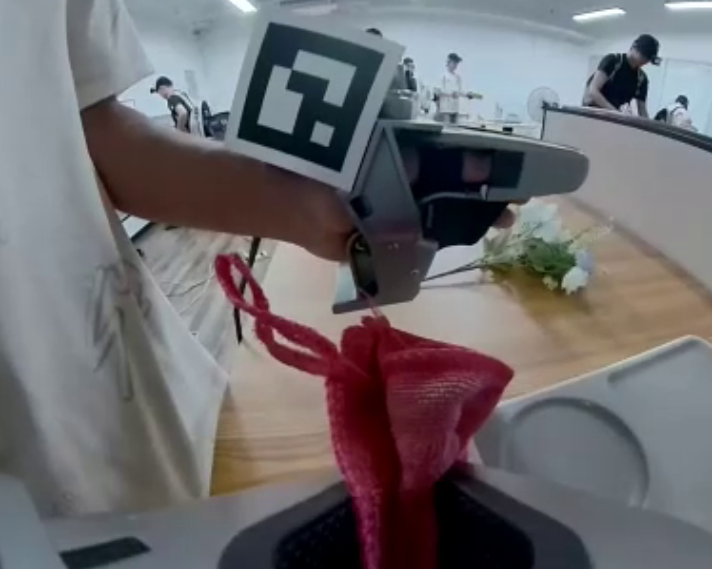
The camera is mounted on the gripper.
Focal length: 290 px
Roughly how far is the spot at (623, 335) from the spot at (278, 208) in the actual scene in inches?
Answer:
16.7
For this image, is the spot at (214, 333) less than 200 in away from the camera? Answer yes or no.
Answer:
yes
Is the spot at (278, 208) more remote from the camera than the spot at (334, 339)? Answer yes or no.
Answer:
no
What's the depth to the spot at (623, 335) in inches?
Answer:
10.9
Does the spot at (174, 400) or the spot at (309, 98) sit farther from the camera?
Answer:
spot at (174, 400)
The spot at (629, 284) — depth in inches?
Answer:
14.1
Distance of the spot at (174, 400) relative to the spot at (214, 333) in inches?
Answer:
69.3
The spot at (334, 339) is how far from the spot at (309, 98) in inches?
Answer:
11.3
